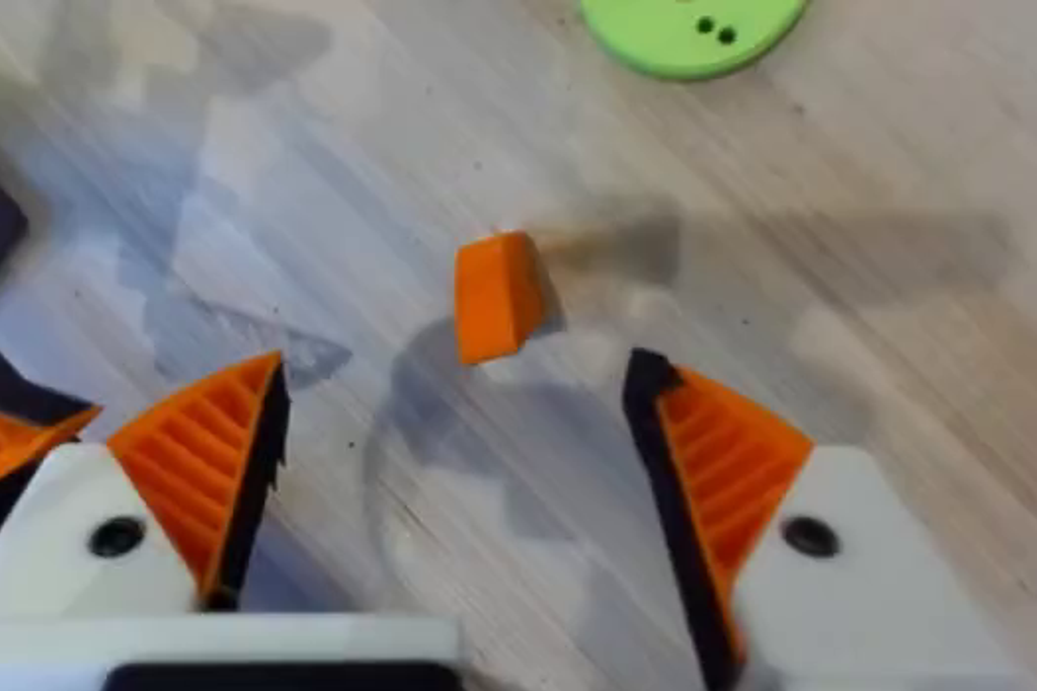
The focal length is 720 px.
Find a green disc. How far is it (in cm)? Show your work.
Position in the image: (682, 38)
Edge pixels: (599, 40), (779, 40)
Apparent span = 779 - 599 = 180 px
True span: about 6.5 cm
Depth = focal length * true span / apparent span = 720 * 6.5 / 180 = 26.0 cm
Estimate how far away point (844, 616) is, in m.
0.131
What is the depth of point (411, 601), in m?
0.356
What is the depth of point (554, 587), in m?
0.336
